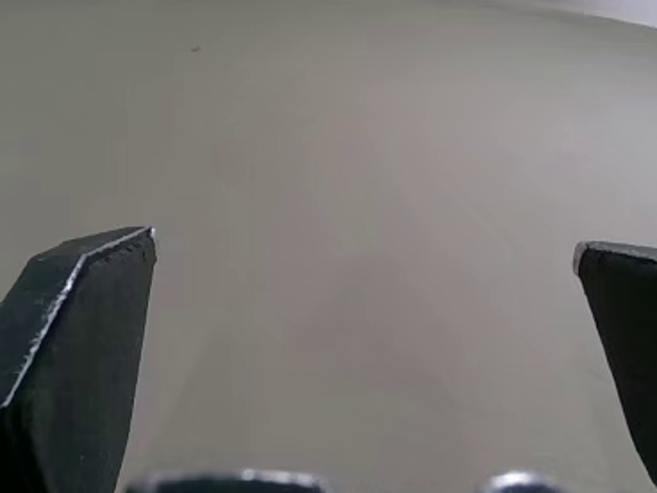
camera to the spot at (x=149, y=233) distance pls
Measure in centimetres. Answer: 10.0 centimetres.
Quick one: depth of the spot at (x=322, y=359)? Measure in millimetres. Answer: 125 millimetres.
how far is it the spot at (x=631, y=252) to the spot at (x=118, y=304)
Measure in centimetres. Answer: 6.4 centimetres.
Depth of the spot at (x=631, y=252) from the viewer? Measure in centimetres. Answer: 8.9 centimetres.
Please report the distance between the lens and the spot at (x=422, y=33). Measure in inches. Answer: 9.4 inches.
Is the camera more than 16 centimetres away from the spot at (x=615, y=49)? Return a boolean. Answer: True
